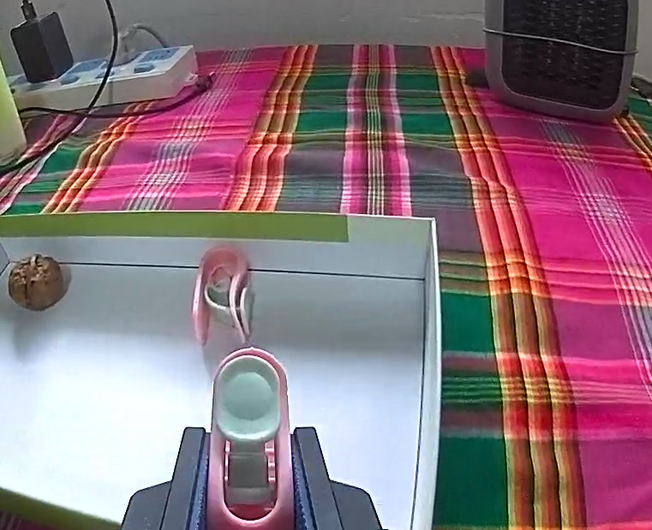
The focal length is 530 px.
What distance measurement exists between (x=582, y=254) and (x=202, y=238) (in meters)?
0.195

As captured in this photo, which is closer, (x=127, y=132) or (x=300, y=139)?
(x=300, y=139)

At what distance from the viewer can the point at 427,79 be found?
1.435 ft

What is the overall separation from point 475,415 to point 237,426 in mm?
115

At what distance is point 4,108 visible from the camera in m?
0.364

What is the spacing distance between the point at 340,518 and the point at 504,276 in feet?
0.617

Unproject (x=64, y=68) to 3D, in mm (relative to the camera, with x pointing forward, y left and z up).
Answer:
(470, 260, 211)

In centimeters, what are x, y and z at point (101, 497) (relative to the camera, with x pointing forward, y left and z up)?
(16.8, 8.1, -8.6)

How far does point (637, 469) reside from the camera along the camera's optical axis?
0.547 feet

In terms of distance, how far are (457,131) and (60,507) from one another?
33.3cm

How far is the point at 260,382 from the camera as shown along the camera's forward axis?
116 mm

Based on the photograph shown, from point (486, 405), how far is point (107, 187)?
27.1 centimetres

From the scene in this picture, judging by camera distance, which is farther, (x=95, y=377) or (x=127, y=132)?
(x=127, y=132)

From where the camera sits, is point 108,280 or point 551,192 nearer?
point 108,280

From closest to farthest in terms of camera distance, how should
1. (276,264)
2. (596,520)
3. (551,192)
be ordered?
(596,520) → (276,264) → (551,192)

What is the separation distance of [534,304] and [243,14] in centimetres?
50.2

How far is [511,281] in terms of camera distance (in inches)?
9.58

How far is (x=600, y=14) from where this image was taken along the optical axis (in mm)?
312

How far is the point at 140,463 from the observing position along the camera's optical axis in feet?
0.588

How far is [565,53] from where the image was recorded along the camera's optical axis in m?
0.340

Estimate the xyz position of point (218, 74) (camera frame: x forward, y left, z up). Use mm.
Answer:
(469, 96, 181)

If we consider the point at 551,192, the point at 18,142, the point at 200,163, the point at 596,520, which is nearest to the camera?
the point at 596,520

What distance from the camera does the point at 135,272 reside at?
0.260m
